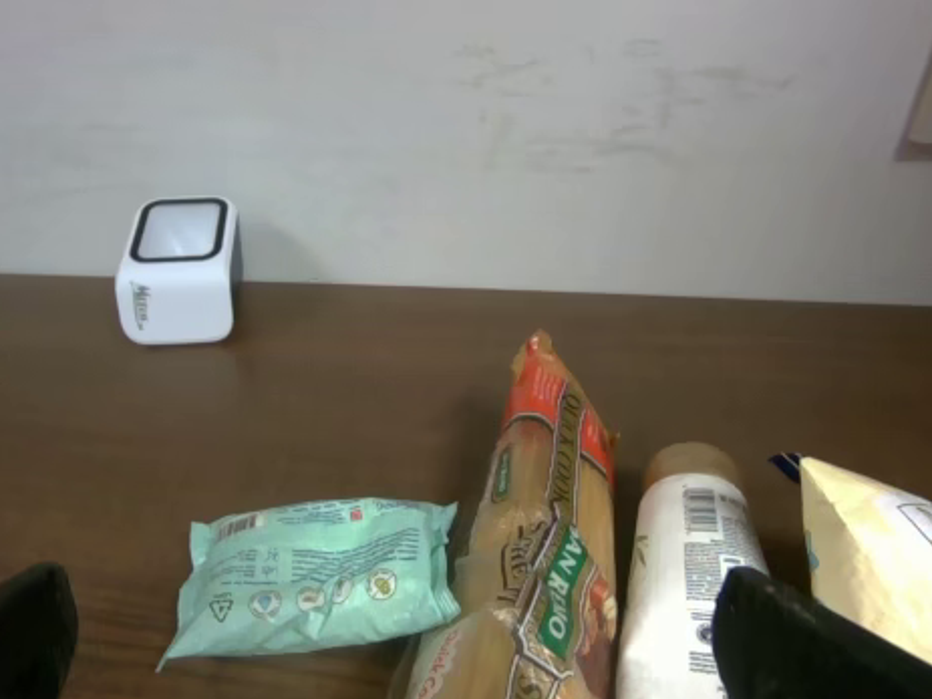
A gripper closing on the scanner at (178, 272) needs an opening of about 9cm.
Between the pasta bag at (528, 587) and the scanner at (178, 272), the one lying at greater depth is the scanner.
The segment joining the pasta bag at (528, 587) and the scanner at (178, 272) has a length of 38cm.
